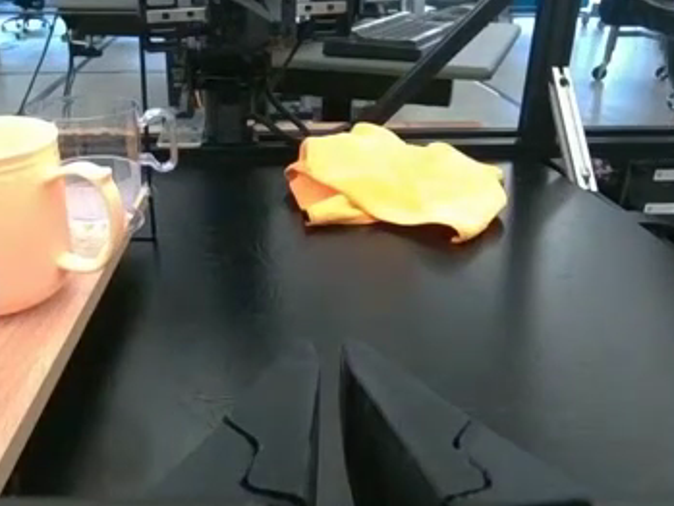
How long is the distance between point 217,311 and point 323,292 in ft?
0.258

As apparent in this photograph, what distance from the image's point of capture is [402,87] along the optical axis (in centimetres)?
76.7

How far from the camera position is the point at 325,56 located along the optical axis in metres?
1.022

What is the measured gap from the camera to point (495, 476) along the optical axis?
0.073 metres

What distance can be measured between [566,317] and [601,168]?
45.0 cm

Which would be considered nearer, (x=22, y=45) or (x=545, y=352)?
(x=545, y=352)

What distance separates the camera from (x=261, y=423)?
0.078 metres

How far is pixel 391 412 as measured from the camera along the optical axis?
0.077m

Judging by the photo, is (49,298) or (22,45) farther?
(22,45)

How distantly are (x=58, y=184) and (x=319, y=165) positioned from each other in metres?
0.338

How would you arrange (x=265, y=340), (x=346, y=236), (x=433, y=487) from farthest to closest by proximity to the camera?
1. (x=346, y=236)
2. (x=265, y=340)
3. (x=433, y=487)

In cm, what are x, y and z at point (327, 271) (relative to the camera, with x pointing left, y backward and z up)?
(0.9, -48.3, -1.4)

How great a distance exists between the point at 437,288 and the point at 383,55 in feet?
2.097

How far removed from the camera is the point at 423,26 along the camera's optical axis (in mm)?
1096

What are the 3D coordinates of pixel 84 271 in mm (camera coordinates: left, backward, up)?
(126, -300, -9)

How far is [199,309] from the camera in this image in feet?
1.367

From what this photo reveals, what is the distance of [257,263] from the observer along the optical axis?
487 millimetres

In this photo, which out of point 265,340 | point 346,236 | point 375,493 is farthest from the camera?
point 346,236

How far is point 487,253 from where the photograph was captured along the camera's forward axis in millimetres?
523

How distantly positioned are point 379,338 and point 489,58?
0.683 metres

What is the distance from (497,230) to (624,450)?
0.912ft

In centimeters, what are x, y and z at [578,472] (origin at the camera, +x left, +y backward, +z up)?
(-11.3, -30.5, -10.4)

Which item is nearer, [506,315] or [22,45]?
[506,315]
